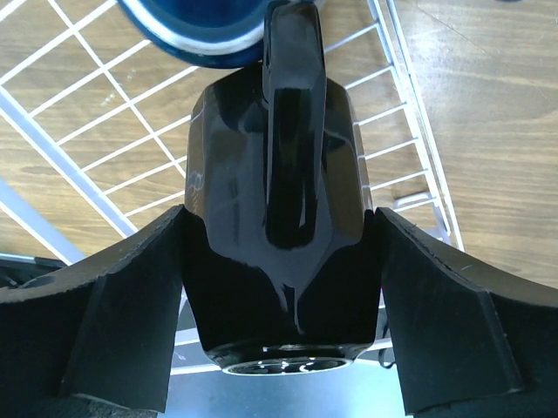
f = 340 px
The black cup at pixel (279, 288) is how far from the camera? around 108 mm
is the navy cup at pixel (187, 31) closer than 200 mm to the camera yes
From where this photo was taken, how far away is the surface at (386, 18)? around 206 mm
